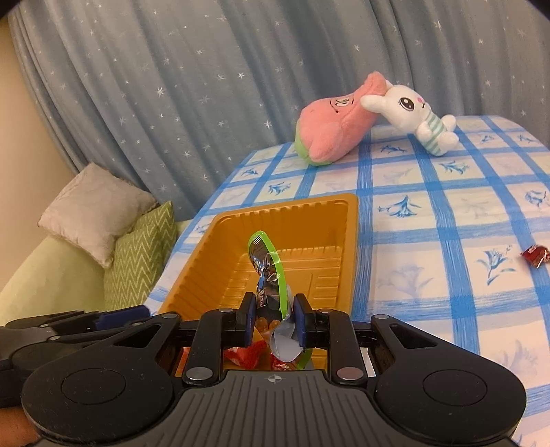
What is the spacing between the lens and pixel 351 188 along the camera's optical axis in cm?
42.8

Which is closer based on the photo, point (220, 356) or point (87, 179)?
point (220, 356)

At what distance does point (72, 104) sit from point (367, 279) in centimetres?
137.4

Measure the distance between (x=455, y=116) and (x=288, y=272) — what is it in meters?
0.624

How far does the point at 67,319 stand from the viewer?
159 millimetres

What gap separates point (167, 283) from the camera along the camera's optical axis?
41.7 cm

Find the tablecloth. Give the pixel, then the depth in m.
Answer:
[413,224], 0.315 m

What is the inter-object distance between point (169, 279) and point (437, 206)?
0.450m

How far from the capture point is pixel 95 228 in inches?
33.61

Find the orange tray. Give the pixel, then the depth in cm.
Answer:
[351, 241], 25.2 cm

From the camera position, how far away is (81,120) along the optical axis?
87.8cm

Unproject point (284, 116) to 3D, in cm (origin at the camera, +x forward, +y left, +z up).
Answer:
(72.7, -3.1, 37.4)

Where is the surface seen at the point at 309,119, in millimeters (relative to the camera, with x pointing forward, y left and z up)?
(477, -70, 239)

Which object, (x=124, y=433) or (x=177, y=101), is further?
(x=177, y=101)

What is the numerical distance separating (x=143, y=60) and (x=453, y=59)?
0.948m

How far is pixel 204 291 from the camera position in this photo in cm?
32.6

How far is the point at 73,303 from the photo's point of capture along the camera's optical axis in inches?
31.46

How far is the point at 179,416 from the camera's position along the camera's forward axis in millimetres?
41

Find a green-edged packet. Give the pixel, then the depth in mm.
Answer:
(266, 272), 153 mm

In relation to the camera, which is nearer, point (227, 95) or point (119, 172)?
point (227, 95)
